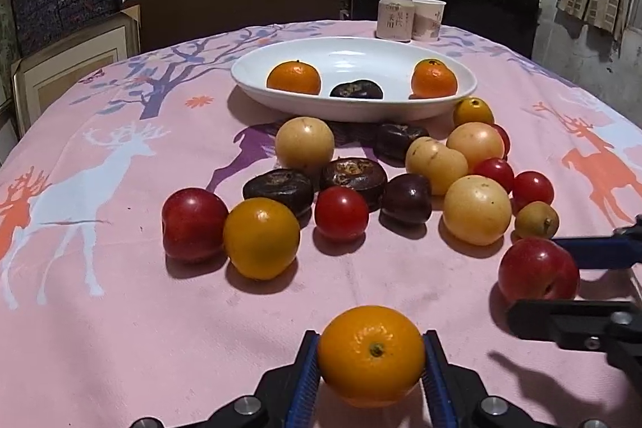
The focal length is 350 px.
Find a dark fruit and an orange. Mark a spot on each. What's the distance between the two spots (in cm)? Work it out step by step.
Dark fruit: at (403, 201), depth ≈ 18.9 cm
Orange: at (369, 348), depth ≈ 9.7 cm
Gap in the image plane ≈ 6.0 cm
Depth gap = 18.9 - 9.7 = 9.2 cm
Straight-line distance = √(gap in the image plane² + depth gap²) = √(6.0² + 9.2²) = 11.0 cm
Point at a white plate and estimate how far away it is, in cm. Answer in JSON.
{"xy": [341, 60], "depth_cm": 40.0}
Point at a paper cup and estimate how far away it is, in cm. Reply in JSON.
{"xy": [429, 12], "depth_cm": 51.2}
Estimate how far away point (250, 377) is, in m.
0.132
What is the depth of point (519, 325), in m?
0.129
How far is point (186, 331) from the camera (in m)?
0.141
